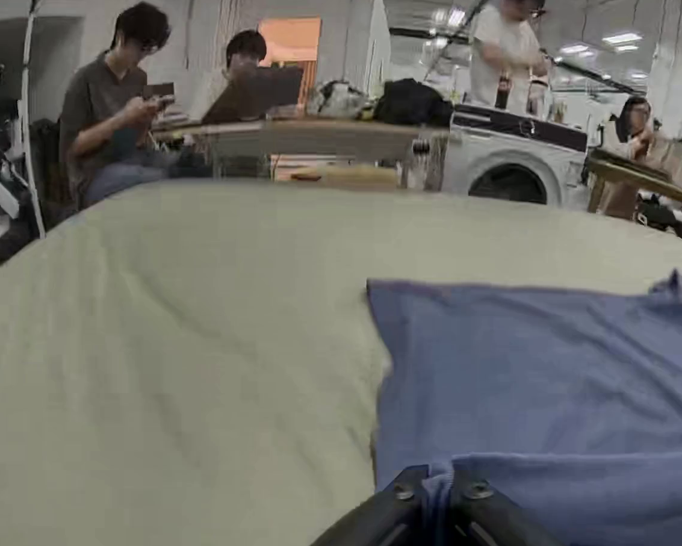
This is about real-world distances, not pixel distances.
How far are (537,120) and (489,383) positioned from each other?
4.026ft

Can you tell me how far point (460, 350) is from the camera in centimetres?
32.2

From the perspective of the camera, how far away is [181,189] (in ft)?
3.259

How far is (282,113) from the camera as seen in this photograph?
123.9cm

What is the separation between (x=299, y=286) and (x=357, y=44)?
6103 millimetres

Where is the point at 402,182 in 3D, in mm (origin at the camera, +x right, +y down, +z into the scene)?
(230, -362, 1327)

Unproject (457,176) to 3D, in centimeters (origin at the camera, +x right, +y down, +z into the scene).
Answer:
(43.1, -38.4, 124.1)

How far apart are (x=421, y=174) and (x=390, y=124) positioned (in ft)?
0.901

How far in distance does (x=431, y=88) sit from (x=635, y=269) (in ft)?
3.016

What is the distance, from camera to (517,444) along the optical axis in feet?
0.697

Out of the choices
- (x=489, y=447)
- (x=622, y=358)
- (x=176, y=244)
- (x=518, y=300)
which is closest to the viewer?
(x=489, y=447)

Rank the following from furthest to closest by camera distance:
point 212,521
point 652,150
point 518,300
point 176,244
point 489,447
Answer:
point 652,150 → point 176,244 → point 518,300 → point 489,447 → point 212,521

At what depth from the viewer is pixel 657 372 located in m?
0.234

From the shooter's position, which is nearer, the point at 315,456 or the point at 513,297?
the point at 315,456

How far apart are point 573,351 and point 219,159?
1.402 m

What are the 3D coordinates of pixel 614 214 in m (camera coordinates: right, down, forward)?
(1.666, -0.436, 1.653)

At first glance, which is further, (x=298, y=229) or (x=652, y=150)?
(x=652, y=150)

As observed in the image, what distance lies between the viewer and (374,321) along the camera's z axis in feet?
1.233

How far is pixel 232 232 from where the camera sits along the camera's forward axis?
63.0cm

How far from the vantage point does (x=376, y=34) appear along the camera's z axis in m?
5.518

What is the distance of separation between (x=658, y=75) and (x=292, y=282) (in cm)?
740.8

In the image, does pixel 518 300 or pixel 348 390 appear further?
pixel 518 300

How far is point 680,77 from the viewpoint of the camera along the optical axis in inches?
129.50
